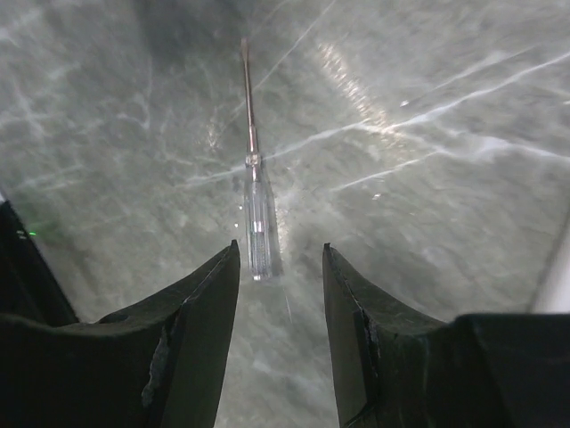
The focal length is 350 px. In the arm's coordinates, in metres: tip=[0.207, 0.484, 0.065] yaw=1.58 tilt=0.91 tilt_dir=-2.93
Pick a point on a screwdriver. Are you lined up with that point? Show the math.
Screwdriver: at (256, 198)
Going straight down, the gripper lands at: (304, 245)
Error right in the picture ≈ -0.028 m
Error up in the picture ≈ 0.027 m
Picture right, in the arm's axes = (cos(yaw), sin(yaw)) = (cos(1.58), sin(1.58)) = (-0.009, 1.000)
Picture up, in the arm's axes = (-sin(yaw), cos(yaw)) = (-1.000, -0.009)
Move = error right · picture right + error up · picture up = -0.028 · (-0.009, 1.000) + 0.027 · (-1.000, -0.009) = (-0.027, -0.028) m
New position = tip + move = (0.207, 0.484) + (-0.027, -0.028) = (0.180, 0.456) m
Length of the move = √((-0.027)² + (-0.028)²) = 0.039 m
Lined up (within 0.02 m)? 0.039 ≥ 0.02, so no
